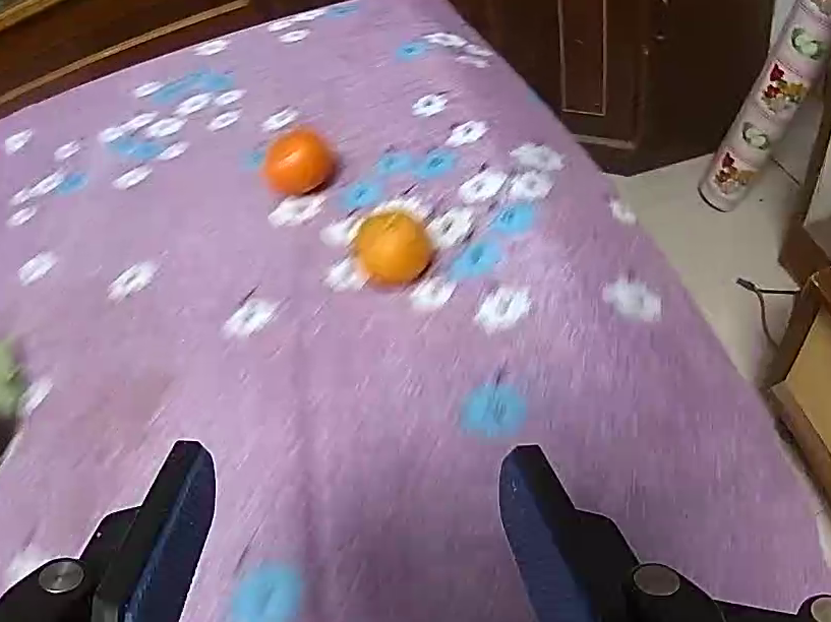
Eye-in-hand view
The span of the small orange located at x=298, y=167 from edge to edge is 3.6 centimeters.
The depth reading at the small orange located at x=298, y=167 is 31.7 centimeters.
